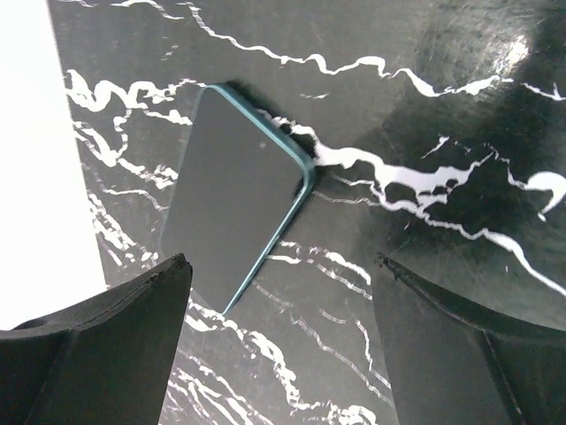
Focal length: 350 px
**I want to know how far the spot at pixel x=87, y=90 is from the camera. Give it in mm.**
237 mm

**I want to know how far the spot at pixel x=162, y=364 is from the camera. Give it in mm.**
113 mm

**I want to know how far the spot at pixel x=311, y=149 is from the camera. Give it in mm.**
156 mm

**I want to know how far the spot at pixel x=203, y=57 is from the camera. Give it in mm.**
169 mm

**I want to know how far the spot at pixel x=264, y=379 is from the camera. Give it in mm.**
258 mm

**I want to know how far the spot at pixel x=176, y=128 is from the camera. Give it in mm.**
200 mm

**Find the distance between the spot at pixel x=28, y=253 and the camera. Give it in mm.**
289 mm

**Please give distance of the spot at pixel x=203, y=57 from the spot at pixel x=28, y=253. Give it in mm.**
240 mm

